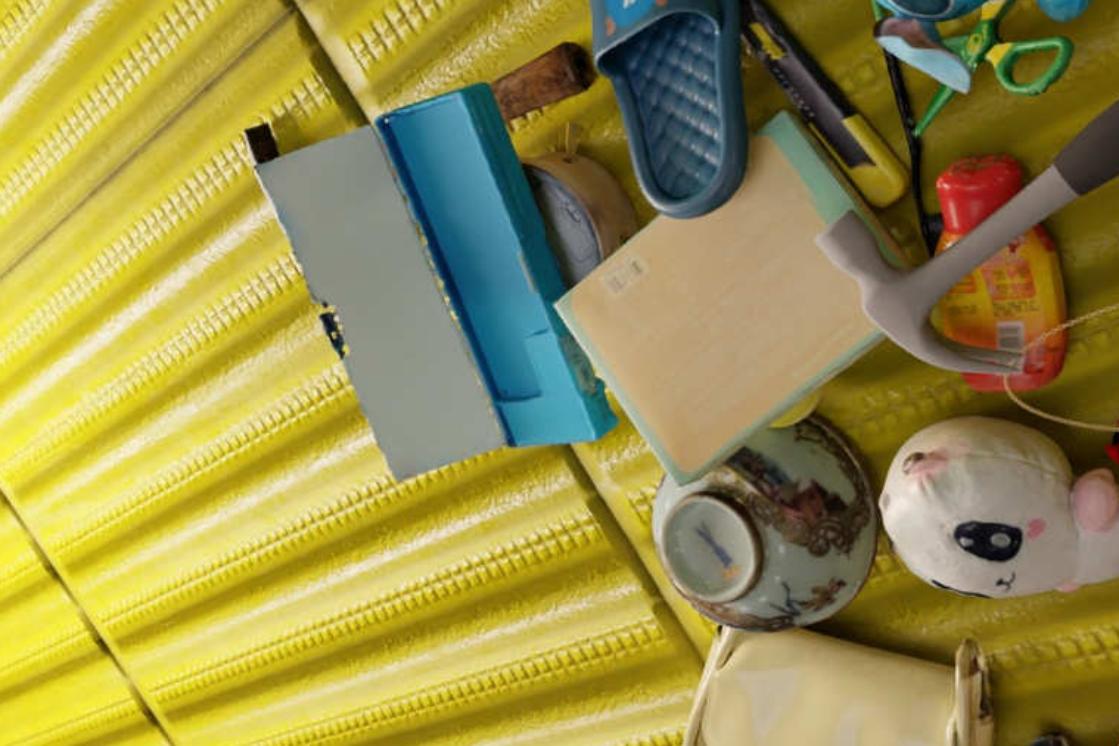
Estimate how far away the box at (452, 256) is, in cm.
90.7
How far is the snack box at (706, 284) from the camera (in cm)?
82.3
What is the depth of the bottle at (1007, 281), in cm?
77.8
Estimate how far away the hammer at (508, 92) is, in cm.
96.9
